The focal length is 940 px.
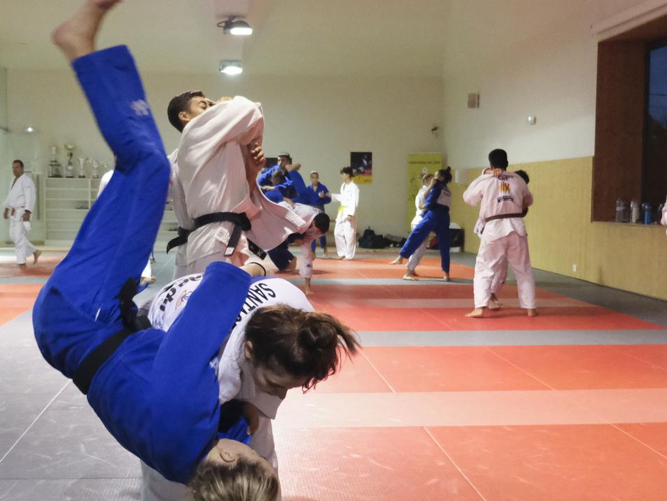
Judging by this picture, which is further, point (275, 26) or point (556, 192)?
point (275, 26)

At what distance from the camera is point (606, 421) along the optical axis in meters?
4.87

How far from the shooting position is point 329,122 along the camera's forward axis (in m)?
20.4

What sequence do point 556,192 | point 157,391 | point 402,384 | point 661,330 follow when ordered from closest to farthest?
point 157,391, point 402,384, point 661,330, point 556,192

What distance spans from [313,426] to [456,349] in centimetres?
257

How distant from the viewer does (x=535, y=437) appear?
4532 millimetres

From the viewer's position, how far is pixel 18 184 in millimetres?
13614

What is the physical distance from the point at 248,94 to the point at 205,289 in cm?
1858

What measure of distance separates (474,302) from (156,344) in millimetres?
7608

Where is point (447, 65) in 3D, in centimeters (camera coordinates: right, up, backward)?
(233, 375, -1961)

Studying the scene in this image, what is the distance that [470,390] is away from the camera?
18.5 feet

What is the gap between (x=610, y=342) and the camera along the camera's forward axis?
24.7ft

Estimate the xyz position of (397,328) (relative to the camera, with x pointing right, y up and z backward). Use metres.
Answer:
(0.55, -0.68, -8.17)

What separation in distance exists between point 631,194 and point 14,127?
43.2 ft

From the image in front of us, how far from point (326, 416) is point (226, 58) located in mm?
14793

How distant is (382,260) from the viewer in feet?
54.9

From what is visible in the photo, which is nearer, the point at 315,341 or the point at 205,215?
the point at 315,341

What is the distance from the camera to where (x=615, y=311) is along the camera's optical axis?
952 cm

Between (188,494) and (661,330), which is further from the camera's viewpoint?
(661,330)

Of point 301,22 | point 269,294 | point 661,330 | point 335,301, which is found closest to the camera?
point 269,294

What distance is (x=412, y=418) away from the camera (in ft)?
16.1

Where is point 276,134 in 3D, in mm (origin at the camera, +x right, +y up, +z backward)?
(-1215, 2460, -20290)

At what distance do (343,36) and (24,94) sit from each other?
6843mm
